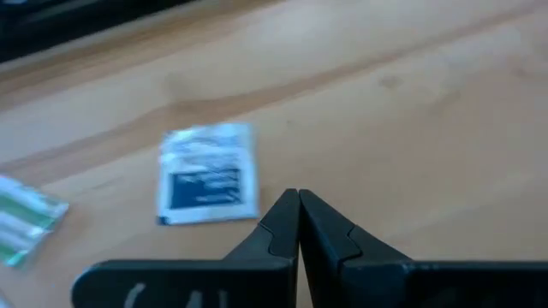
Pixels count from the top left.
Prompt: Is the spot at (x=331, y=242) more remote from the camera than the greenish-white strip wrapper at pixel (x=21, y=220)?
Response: no

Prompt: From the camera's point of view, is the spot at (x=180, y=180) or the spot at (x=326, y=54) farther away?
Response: spot at (x=326, y=54)

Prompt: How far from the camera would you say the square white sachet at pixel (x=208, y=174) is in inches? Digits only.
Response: 5.6

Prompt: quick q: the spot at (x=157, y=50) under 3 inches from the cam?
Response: no

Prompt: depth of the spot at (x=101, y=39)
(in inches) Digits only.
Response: 7.1

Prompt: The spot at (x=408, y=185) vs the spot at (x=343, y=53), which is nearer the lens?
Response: spot at (x=408, y=185)

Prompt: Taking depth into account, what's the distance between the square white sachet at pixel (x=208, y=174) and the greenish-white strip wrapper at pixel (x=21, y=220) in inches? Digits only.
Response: 3.8

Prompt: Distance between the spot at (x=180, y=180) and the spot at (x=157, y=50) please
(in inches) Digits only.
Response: 3.5

